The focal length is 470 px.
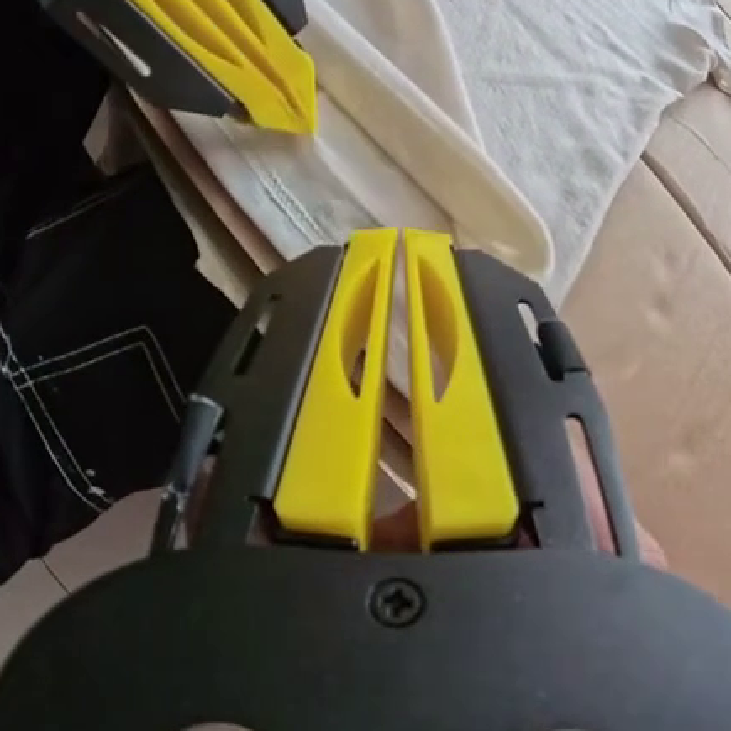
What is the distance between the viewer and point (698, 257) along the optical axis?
28.7 cm

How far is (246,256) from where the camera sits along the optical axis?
0.203 metres

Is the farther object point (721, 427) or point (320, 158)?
point (721, 427)

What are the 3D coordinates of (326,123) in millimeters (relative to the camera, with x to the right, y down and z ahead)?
(-21, -121, 218)

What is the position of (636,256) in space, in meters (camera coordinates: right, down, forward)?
(0.174, -0.063, 0.267)

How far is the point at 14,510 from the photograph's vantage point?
21.2 centimetres

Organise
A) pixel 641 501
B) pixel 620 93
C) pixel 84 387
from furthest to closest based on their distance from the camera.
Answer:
pixel 620 93, pixel 641 501, pixel 84 387

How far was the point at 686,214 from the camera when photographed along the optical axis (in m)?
0.296

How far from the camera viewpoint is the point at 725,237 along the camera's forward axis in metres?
0.302

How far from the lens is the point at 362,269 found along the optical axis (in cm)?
10.3

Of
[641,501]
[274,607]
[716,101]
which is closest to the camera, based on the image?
[274,607]

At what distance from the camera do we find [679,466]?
0.835 ft

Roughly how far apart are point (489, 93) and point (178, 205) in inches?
7.77

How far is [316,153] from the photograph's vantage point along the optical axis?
21.5 cm

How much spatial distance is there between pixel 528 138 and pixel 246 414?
255 mm

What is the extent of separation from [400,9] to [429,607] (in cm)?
32.0

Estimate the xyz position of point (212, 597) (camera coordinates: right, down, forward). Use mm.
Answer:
(-18, 29, 54)

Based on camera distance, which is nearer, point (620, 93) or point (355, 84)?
point (355, 84)

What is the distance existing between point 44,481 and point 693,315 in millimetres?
401

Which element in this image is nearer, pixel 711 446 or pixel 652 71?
pixel 711 446

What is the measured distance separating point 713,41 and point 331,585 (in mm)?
679

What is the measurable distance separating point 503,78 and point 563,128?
0.052 m

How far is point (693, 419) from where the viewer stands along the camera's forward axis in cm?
26.2
